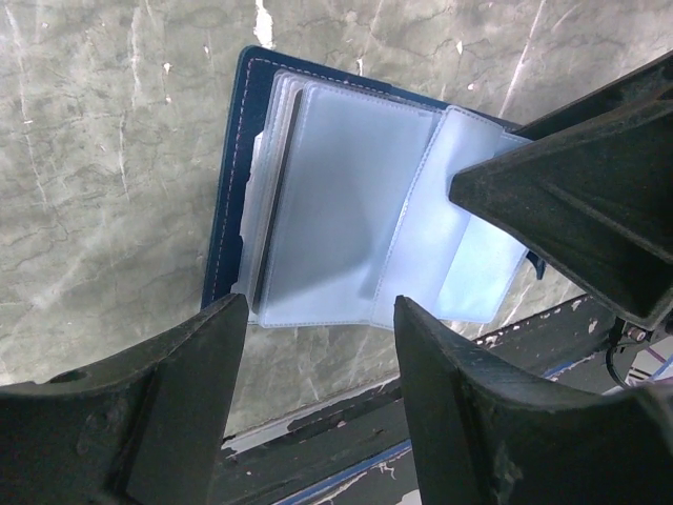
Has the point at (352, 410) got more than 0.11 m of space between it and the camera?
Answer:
Yep.
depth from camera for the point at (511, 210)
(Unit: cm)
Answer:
14.4 cm.
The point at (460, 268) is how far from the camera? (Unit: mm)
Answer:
193 mm.
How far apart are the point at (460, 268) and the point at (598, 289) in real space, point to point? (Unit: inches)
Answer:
2.8 in.
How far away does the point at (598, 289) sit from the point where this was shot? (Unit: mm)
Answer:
126 mm.
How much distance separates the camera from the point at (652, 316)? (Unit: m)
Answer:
0.115 m.
